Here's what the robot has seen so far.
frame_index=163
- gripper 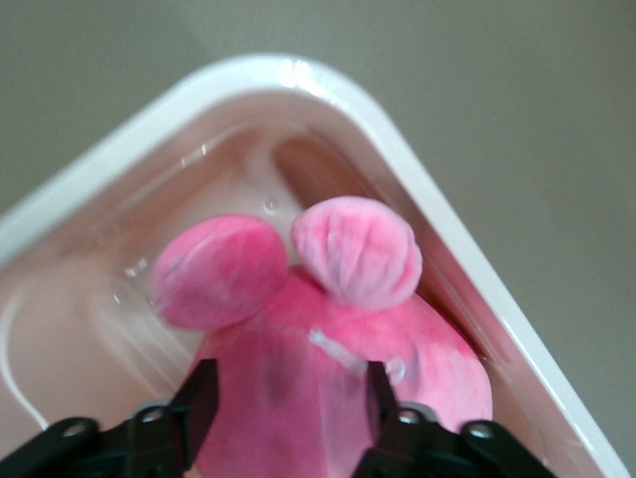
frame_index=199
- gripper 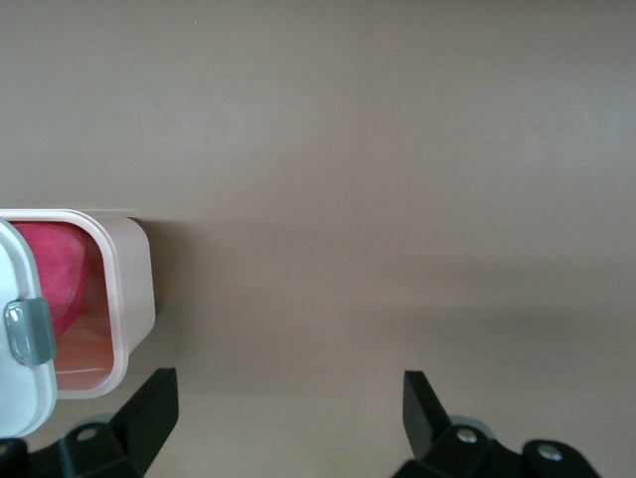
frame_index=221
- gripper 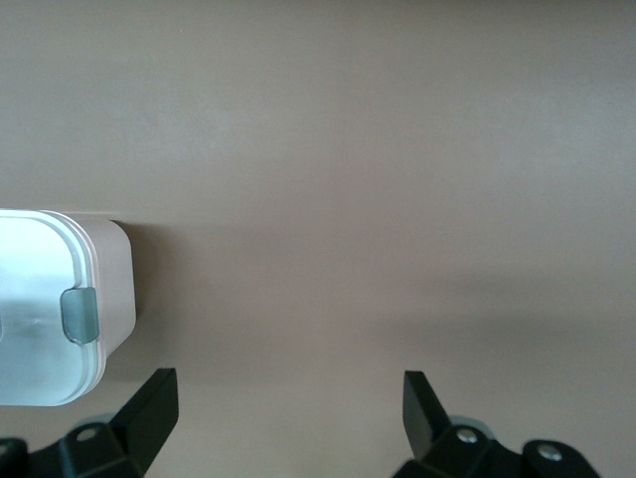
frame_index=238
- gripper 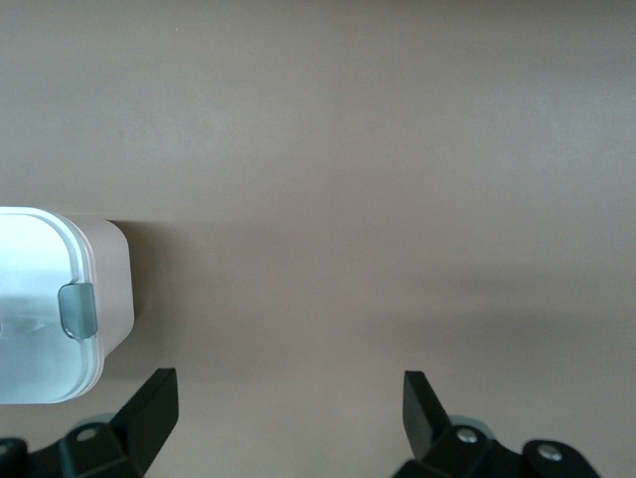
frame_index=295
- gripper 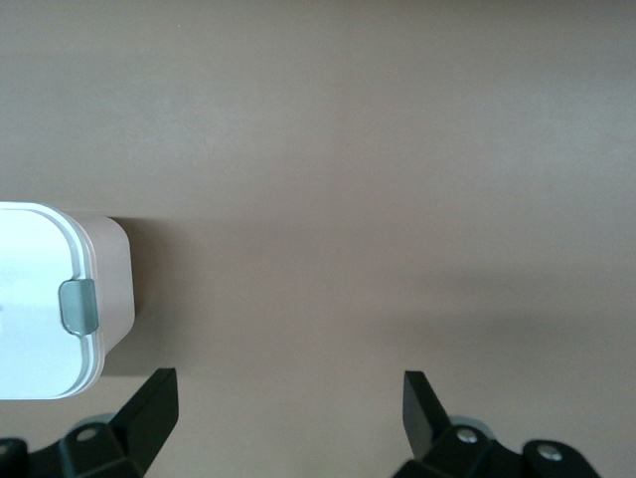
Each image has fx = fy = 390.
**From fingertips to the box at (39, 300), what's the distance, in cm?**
40.3 cm

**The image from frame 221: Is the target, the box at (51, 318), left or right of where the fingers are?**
left

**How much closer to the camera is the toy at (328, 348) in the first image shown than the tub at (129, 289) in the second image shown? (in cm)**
31.5 cm

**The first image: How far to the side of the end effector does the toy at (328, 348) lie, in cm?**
1.4 cm right

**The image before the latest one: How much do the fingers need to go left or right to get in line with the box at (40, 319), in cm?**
30.3 cm left

